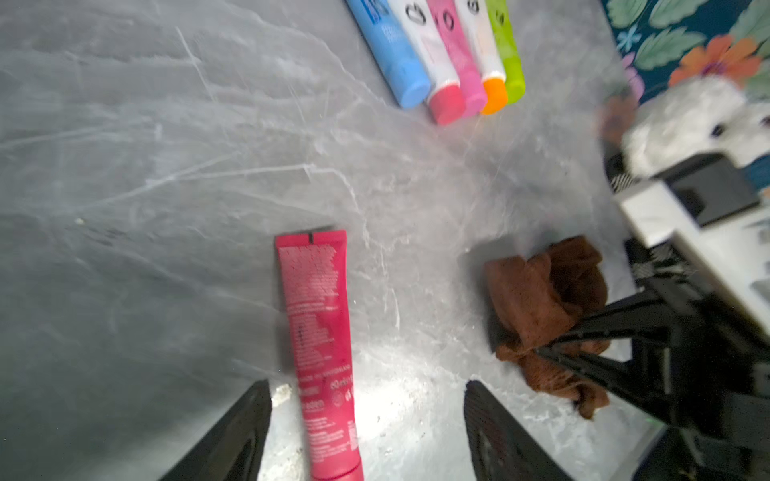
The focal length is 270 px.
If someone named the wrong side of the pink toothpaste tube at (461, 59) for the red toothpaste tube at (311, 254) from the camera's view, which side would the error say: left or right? right
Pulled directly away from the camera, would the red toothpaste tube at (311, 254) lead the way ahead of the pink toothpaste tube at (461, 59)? no
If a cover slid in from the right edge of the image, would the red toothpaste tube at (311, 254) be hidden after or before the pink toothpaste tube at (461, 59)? after
